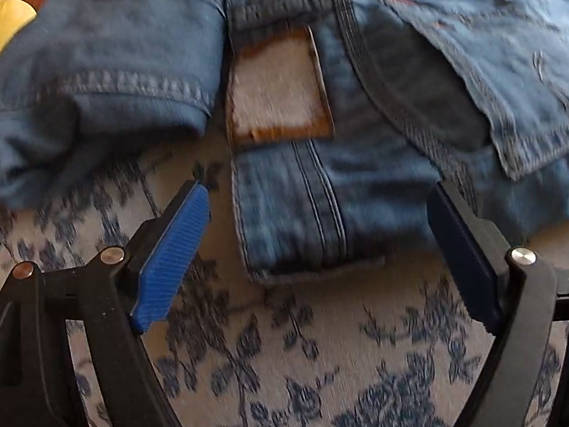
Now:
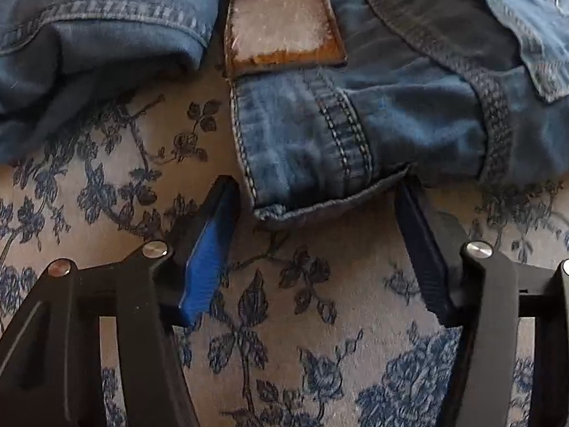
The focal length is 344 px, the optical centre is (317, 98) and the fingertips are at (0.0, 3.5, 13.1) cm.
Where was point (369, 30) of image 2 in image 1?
[356, 107]
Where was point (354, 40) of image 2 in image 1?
[342, 117]
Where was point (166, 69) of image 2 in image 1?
[174, 134]
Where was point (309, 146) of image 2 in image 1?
[295, 225]
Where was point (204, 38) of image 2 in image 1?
[207, 107]
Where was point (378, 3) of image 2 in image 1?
[367, 78]
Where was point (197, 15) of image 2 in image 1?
[201, 86]
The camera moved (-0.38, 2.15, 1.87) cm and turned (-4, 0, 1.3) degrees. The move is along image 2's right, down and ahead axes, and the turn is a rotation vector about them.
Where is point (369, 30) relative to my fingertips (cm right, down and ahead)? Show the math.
Same point in image 1: (356, 107)
Lens distortion: small
Corrected for the turn = (356, 107) rotated by (4, 0, -1.3) degrees = (356, 82)
Shift in y = 82 - 30 = 52 px
Pixels from centre = 82 - 98 = -16 px
Depth = (focal length × move down - pixels from centre × move ahead) / shift = (344 × 2.15 - (-16) × 1.87) / 52 = (739.6 - (-29.92)) / 52 = 769.52 / 52 = 14.8 cm
Right of the camera = (x - centre x) × depth / focal length = (369 - 317) × 14.8 / 344 = 2.2 cm
Down from the camera = (y - centre y) × depth / focal length = (30 - 98) × 14.8 / 344 = -2.9 cm
Offset = (right, down, depth) - fingertips = (2.2, -2.9, 14.8) - (0.0, 3.5, 13.1) = (2.2, -6.4, 1.7) cm
Between the fingers? no
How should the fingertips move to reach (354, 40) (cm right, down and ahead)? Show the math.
Same point in image 1: (342, 117)
Lens distortion: small
Corrected for the turn = (342, 117) rotated by (4, 0, -1.3) degrees = (342, 92)
Shift in y = 92 - 40 = 52 px
Pixels from centre = 92 - 98 = -6 px
Depth = (focal length × move down - pixels from centre × move ahead) / shift = (344 × 2.15 - (-6) × 1.87) / 52 = (739.6 - (-11.22)) / 52 = 750.82 / 52 = 14.4 cm
Right of the camera = (x - centre x) × depth / focal length = (354 - 317) × 14.4 / 344 = 1.5 cm
Down from the camera = (y - centre y) × depth / focal length = (40 - 98) × 14.4 / 344 = -2.4 cm
Offset = (right, down, depth) - fingertips = (1.5, -2.4, 14.4) - (0.0, 3.5, 13.1) = (1.5, -5.9, 1.3) cm
Between the fingers? no
